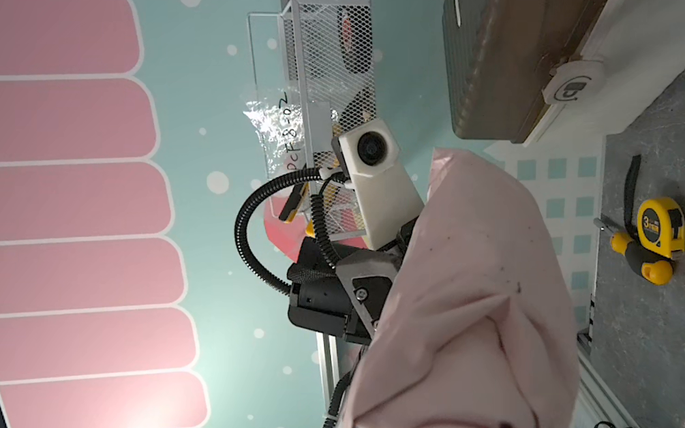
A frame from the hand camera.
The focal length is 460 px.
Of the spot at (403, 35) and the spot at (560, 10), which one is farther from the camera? the spot at (403, 35)
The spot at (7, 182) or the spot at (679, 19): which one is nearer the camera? the spot at (679, 19)
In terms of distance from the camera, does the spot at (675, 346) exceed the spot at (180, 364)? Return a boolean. false
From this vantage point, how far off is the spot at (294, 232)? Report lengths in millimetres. 726 millimeters
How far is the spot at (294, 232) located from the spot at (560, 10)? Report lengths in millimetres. 485 millimeters
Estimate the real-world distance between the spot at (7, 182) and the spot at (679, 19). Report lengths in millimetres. 852 millimeters
